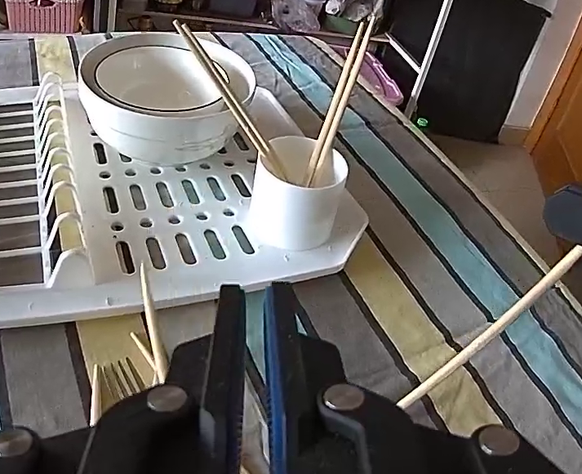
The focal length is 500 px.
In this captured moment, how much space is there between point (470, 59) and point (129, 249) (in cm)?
188.7

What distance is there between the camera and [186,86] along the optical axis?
44.1cm

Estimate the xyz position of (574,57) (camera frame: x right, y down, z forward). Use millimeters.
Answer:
(1265, -734, 1853)

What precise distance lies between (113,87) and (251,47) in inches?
12.25

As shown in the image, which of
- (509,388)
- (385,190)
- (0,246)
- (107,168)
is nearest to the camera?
(0,246)

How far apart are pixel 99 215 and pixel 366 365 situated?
8.94 inches

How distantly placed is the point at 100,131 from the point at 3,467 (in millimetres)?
361

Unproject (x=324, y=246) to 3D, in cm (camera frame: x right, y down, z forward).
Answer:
(2.6, 0.8, 39.1)

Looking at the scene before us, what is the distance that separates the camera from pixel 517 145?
2242mm

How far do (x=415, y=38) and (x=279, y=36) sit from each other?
1.131 m

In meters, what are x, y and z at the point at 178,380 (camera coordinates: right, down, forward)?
(-0.020, 0.027, 0.090)

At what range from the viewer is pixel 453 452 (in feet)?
0.249

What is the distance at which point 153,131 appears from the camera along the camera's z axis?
361 mm

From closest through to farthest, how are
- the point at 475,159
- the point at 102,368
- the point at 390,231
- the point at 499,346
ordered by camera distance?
1. the point at 102,368
2. the point at 499,346
3. the point at 390,231
4. the point at 475,159

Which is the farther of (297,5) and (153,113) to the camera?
(297,5)

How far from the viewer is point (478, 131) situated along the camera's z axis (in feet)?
7.023

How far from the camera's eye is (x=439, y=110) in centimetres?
201.4

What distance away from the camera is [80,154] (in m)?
0.413

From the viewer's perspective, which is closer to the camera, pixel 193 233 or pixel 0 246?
pixel 0 246

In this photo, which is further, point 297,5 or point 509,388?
point 297,5

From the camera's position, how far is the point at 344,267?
40.3 centimetres

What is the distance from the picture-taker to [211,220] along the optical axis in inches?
15.50

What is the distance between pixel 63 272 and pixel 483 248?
368mm
